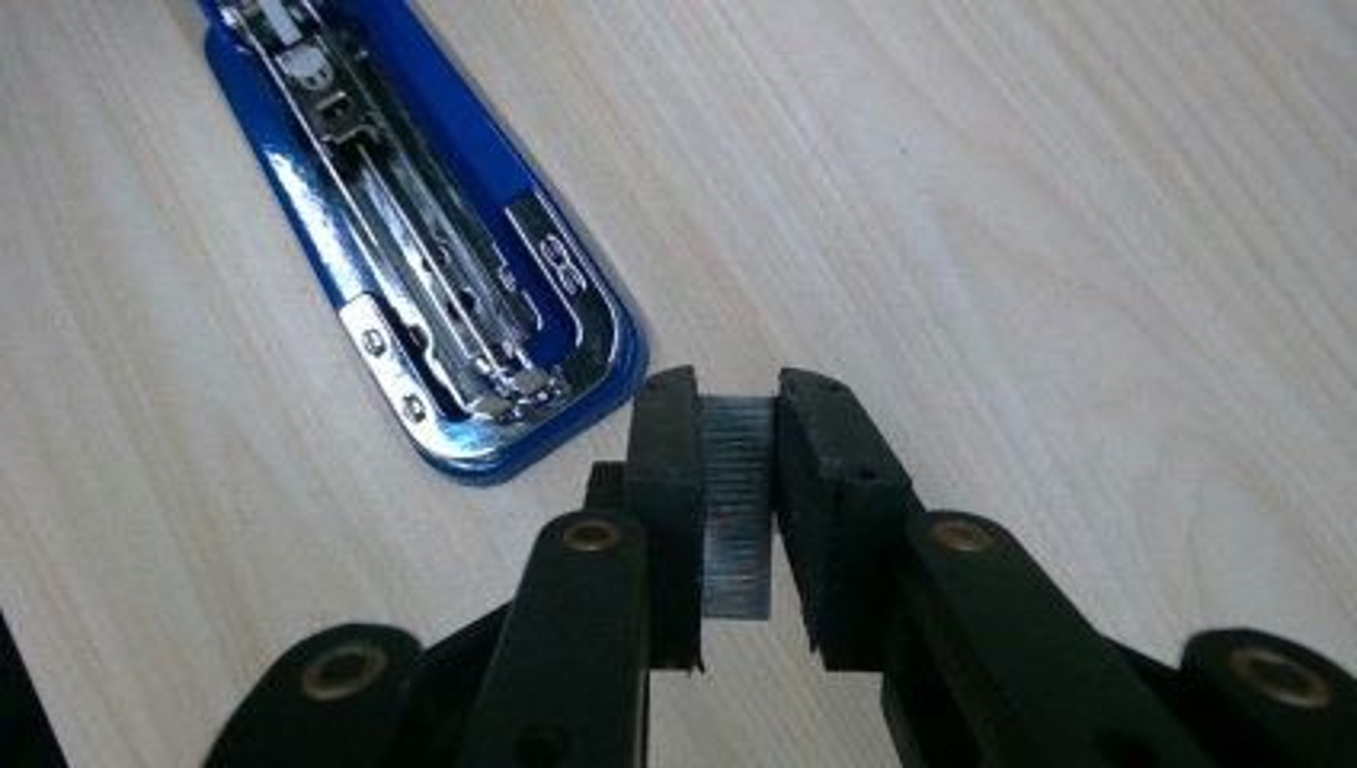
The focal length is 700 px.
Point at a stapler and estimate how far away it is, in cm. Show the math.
Location: (424, 241)
Endpoints: (314, 265), (508, 140)
Span in the image = √((508 − 314)² + (265 − 140)²) = 231 px
Actual span ≈ 5.3 cm
Depth = focal length × actual span ÷ span in the image = 700 × 5.3 ÷ 231 = 16.1 cm
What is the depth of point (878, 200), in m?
0.170
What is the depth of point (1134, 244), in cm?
16.6
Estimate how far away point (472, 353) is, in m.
0.152
